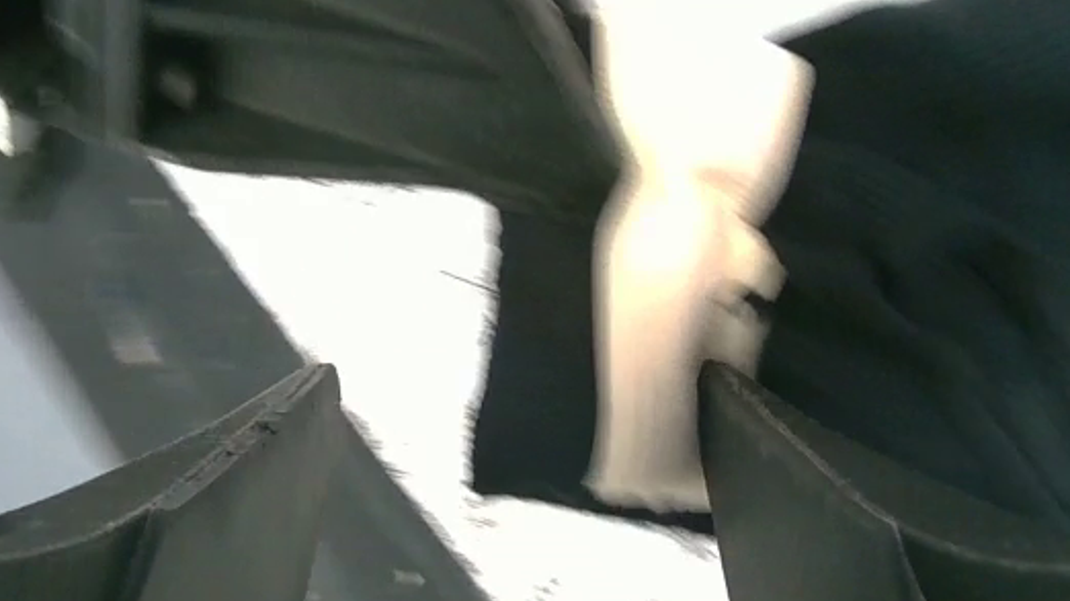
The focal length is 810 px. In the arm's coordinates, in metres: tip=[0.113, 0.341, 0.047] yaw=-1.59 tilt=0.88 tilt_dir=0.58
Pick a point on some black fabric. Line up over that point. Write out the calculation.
Black fabric: pixel (972, 230)
Where the gripper would land: (606, 343)
Gap right in the picture: about 0.069 m
Gap up in the picture: about 0.031 m
Picture right, in the arm's axes = (cos(yaw), sin(yaw)) = (cos(-1.59), sin(-1.59)) = (-0.019, -1.000)
Picture up, in the arm's axes = (-sin(yaw), cos(yaw)) = (1.000, -0.019)
Move = gap right * picture right + gap up * picture up = 0.069 * (-0.019, -1.000) + 0.031 * (1.000, -0.019) = (0.030, -0.070) m
Target = tip + move = (0.113, 0.341) + (0.030, -0.070) = (0.143, 0.271) m
Distance to move = sqrt(0.030^2 + (-0.070)^2) = 0.076 m
Already lined up (within 0.02 m)? 0.076 >= 0.02, so no
